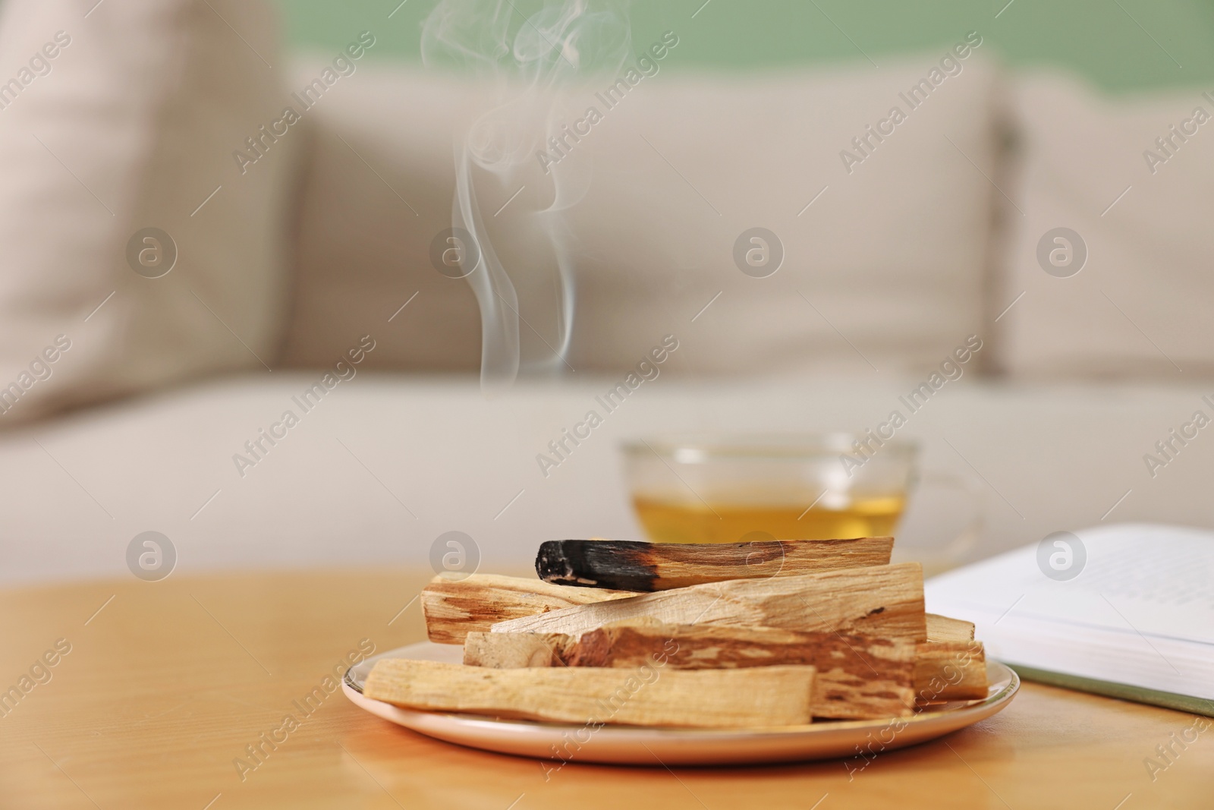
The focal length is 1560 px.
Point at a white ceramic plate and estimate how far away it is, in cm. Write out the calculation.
Location: (677, 739)
Endpoints: (346, 694), (1007, 704)
Span in pixels = √((1007 − 346)² + (704 − 694)²) = 661 px
True span ≈ 15.6 cm
Distance from the camera = focal length × true span ÷ span in pixels = 1560 × 15.6 ÷ 661 = 36.8 cm
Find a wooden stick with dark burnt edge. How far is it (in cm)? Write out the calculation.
Location: (698, 561)
Endpoints: (536, 568), (890, 552)
Span in pixels = √((890 − 536)² + (568 − 552)²) = 354 px
True span ≈ 9.1 cm
Distance from the camera = focal length × true span ÷ span in pixels = 1560 × 9.1 ÷ 354 = 40.1 cm
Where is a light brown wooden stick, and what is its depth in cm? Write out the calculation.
Location: (600, 694)
Endpoints: (363, 688), (807, 698)
Span in pixels = √((807 − 363)² + (698 − 688)²) = 444 px
True span ≈ 10.6 cm
Distance from the camera = focal length × true span ÷ span in pixels = 1560 × 10.6 ÷ 444 = 37.2 cm
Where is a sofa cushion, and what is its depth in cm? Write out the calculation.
Location: (665, 219)
Endpoints: (300, 233), (989, 209)
Span in pixels = √((989 − 300)² + (233 − 209)²) = 689 px
True span ≈ 58.9 cm
Distance from the camera = focal length × true span ÷ span in pixels = 1560 × 58.9 ÷ 689 = 133.4 cm
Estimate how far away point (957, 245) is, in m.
1.33
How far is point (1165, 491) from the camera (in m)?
1.03
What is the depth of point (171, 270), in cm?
108.1
